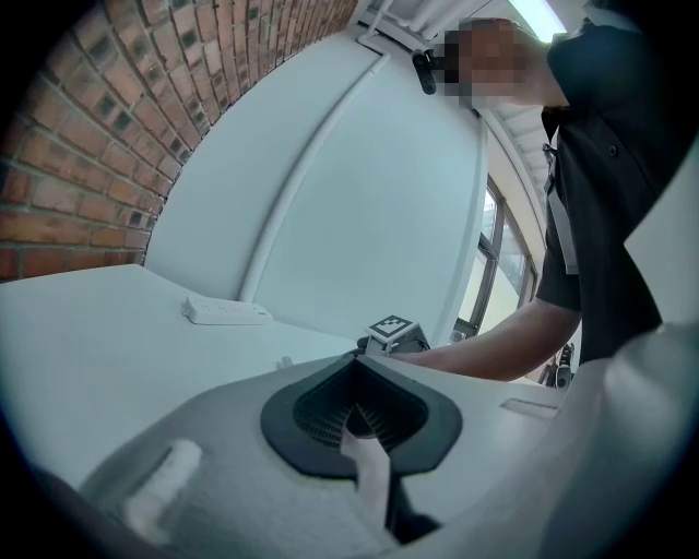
Depth to the spot at pixel (288, 188), please. [centimeters] Leave out the unit.
Answer:
47.2
Which of the spot at pixel (426, 227) or the spot at pixel (311, 349) is the shorter distance from the camera?
Answer:
spot at pixel (311, 349)
Between the spot at pixel (425, 294) and the spot at pixel (426, 227), what's the distance? [centimeters] Leave out the unit.
Answer:
31.6
Next: the spot at pixel (222, 266) or the spot at pixel (425, 294), which is closer to the camera?
Answer:
spot at pixel (222, 266)
What's the z-distance of the spot at pixel (372, 285) from the camera? [centimeters] Leave out the unit.
Answer:
63.7
depth of the spot at pixel (386, 242)
[centimeters] Leave out the unit.
Answer:
64.4
